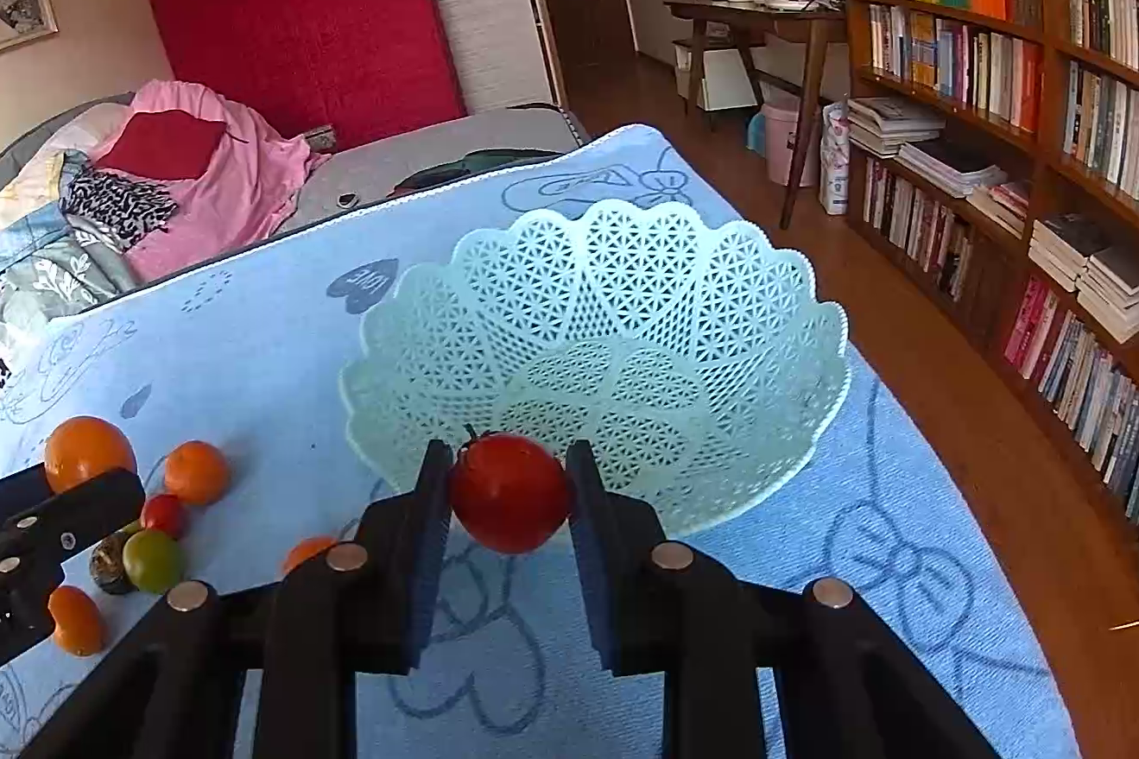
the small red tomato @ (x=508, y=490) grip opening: 0.027 m
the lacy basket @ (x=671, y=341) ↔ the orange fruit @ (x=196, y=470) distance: 0.267 m
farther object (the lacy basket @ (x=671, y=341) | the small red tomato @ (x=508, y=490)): the lacy basket
